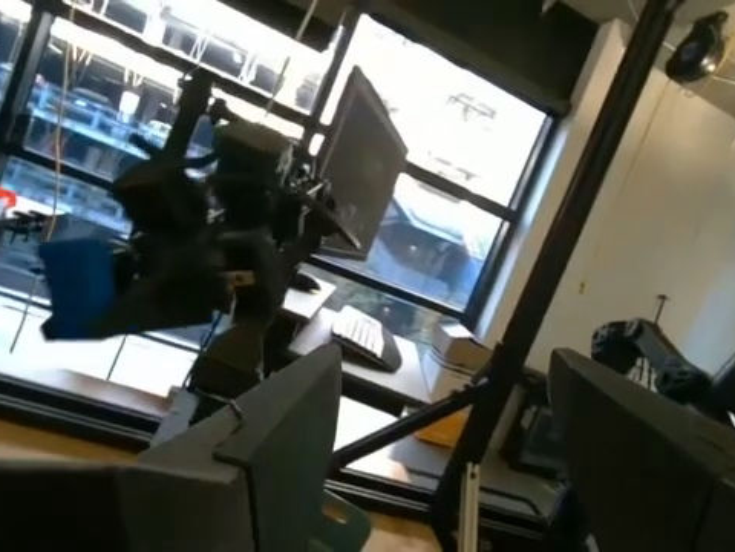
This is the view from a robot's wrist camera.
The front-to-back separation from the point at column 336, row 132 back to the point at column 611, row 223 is 2.25 meters.
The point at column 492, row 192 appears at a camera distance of 3.69 meters.
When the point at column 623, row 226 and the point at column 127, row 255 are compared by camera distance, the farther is the point at column 623, row 226.
